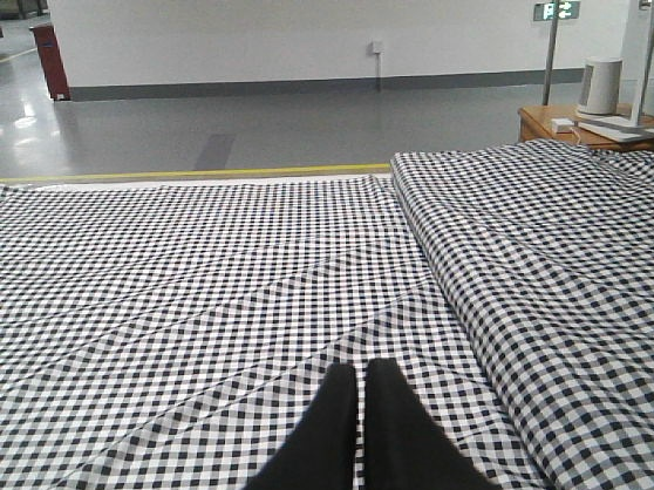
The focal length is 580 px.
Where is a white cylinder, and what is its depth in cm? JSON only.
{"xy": [600, 94], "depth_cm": 190.6}
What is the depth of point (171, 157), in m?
3.377
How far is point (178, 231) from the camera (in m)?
1.256
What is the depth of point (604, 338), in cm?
72.8
